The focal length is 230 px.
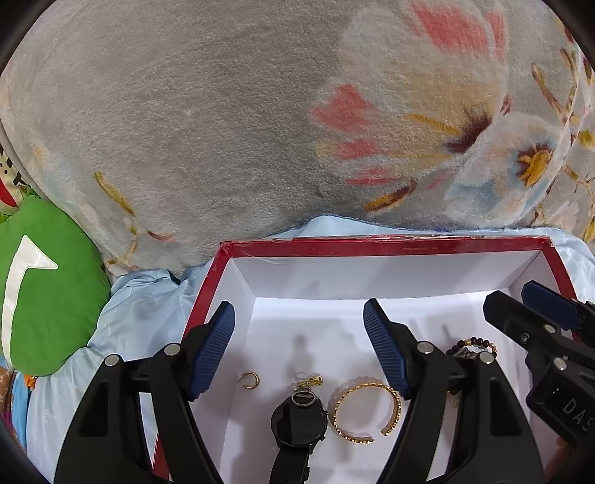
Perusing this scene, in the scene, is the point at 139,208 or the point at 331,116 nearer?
the point at 331,116

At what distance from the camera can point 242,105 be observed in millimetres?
140

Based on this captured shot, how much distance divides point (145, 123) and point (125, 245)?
19.8cm

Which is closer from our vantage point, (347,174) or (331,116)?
(331,116)

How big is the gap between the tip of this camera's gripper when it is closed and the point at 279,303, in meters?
0.112

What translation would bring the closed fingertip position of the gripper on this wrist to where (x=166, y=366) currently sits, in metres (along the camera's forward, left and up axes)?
(-0.069, 0.045, -0.009)

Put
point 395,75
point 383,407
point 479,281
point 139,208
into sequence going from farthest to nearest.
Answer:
point 139,208 > point 479,281 > point 383,407 > point 395,75

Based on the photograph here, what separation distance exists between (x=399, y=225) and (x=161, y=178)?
9.92 inches

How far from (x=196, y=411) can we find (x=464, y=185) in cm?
31.7

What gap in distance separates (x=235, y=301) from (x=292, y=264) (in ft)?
0.211

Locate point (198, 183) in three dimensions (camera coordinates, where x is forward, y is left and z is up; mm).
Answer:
(193, 91, 53)

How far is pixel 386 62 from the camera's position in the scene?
0.354 ft

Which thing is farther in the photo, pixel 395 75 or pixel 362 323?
pixel 362 323

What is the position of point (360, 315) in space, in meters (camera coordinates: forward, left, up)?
(0.213, -0.063, -0.073)

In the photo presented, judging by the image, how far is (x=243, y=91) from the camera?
131 mm

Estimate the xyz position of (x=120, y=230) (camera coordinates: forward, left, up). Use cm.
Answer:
(23.4, 23.1, 1.4)

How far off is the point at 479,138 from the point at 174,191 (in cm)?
29.2

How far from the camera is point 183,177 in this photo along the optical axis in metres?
0.185

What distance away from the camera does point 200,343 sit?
3.07 inches

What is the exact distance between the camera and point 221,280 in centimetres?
18.0

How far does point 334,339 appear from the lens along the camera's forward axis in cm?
20.1

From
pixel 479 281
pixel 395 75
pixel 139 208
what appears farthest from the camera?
pixel 139 208

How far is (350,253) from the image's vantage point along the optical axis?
0.173 m

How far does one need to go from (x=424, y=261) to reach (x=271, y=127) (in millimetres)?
162

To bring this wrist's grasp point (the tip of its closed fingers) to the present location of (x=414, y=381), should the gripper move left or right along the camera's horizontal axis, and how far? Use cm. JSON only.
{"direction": "right", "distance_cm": 4.0}

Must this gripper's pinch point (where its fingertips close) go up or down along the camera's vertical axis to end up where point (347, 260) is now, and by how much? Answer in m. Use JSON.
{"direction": "up", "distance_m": 0.020}

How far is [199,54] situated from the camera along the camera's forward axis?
0.342 feet
